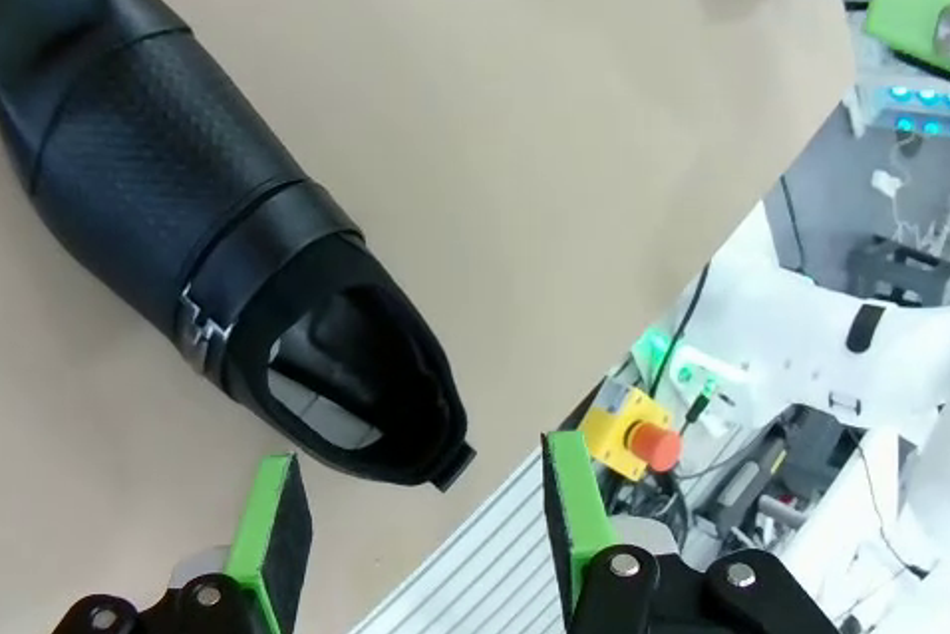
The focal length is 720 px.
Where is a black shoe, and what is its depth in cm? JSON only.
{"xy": [150, 167], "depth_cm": 24.0}
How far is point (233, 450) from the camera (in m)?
0.344
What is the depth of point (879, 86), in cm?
217.1
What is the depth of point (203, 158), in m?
0.244
